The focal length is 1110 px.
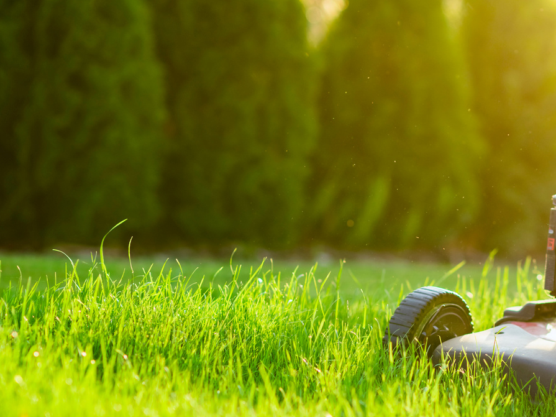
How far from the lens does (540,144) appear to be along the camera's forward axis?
1042 centimetres

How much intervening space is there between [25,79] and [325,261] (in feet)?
8.82

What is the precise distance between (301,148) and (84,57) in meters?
1.95

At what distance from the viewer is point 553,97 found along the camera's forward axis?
411 inches

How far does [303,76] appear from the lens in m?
9.40

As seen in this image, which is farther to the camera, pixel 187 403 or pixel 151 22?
pixel 151 22

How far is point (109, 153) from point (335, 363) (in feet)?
15.2

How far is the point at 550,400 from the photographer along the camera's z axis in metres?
3.84

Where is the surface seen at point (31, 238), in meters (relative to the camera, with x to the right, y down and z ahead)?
(-1.84, 0.23, 8.44)

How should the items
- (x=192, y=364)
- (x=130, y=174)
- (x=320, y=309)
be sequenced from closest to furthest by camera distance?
(x=192, y=364)
(x=320, y=309)
(x=130, y=174)

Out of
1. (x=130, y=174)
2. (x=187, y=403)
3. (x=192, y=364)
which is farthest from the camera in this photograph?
(x=130, y=174)

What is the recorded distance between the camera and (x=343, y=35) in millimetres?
9887

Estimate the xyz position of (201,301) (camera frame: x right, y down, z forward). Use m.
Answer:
(-0.32, 0.39, 4.65)

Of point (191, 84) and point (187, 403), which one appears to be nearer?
point (187, 403)

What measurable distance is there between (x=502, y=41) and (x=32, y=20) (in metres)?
4.39

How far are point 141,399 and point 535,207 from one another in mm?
7534

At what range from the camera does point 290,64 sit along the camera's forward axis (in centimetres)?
928

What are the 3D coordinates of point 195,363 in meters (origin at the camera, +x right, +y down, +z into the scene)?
(-0.31, 0.58, 4.15)

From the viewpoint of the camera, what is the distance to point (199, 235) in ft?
29.6

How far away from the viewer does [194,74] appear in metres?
9.11

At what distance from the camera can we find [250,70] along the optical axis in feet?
29.9

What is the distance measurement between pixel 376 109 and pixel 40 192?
310cm
